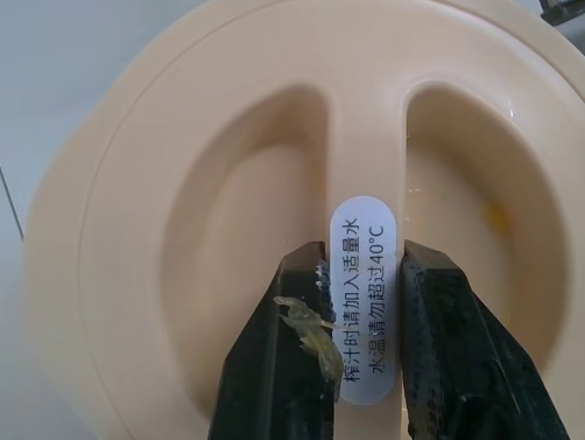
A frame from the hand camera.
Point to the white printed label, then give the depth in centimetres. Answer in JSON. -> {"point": [361, 288], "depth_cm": 9}
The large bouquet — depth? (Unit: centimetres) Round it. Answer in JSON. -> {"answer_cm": null}
